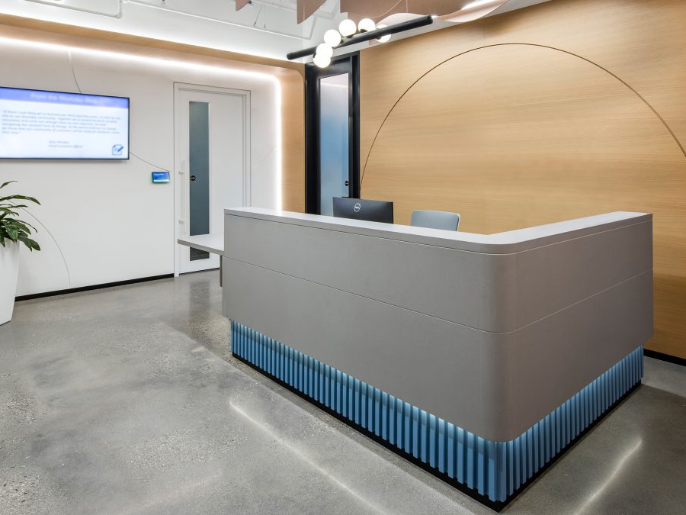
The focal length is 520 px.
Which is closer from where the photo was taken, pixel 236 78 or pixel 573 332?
pixel 573 332

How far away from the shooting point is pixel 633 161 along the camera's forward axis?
3.74 metres

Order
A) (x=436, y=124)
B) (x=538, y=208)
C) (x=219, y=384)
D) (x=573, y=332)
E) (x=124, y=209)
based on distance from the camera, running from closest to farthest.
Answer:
(x=573, y=332)
(x=219, y=384)
(x=538, y=208)
(x=436, y=124)
(x=124, y=209)

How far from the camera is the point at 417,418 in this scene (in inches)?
93.6

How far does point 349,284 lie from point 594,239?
1203 mm

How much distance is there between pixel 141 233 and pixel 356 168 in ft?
8.92

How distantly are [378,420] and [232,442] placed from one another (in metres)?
0.75

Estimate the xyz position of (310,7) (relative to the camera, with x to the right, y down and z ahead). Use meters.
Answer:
(-0.21, -1.63, 3.39)

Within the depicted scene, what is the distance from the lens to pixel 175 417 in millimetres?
2959

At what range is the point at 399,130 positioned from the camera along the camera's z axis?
5.74 m

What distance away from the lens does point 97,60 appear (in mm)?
5861

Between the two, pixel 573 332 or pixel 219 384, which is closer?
pixel 573 332

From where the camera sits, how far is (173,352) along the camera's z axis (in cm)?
404

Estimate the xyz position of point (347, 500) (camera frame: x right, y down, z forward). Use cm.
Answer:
(2, 101, 216)

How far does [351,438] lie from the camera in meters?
2.68

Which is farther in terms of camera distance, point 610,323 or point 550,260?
point 610,323

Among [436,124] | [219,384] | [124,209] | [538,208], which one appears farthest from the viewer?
[124,209]

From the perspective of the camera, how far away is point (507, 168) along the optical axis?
4.61 m

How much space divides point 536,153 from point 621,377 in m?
2.10

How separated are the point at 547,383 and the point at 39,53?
19.2 ft

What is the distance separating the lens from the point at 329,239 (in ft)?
8.77

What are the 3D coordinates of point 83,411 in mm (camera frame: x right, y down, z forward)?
(-1485, 884, 3055)

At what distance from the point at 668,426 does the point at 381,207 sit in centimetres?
202
